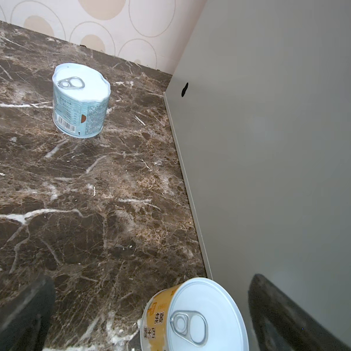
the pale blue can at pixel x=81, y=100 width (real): 0.07 metres
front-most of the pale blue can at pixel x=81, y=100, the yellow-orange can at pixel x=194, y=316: the yellow-orange can
